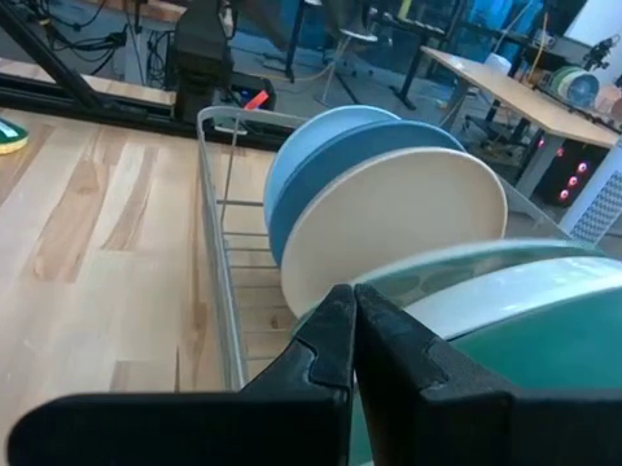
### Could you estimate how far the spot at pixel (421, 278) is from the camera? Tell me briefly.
It's about 18.9 centimeters away.

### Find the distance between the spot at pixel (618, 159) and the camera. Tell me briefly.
Somewhere near 151.7 centimeters.

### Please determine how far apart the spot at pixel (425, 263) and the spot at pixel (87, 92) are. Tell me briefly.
Approximately 59.1 centimeters.

